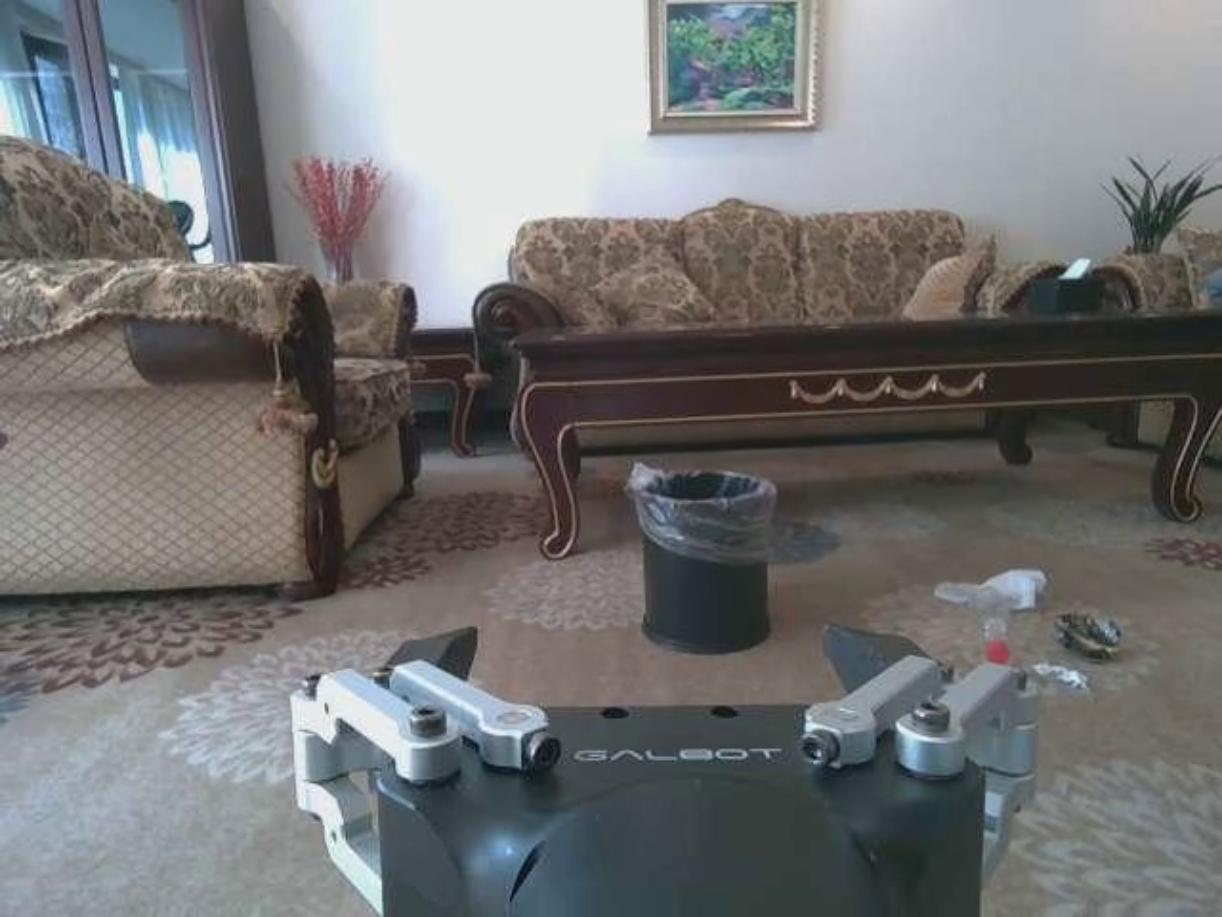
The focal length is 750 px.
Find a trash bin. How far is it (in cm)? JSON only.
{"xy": [707, 520], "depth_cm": 119.4}
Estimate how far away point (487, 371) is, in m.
2.974
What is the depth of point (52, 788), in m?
0.941
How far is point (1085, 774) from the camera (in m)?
0.889
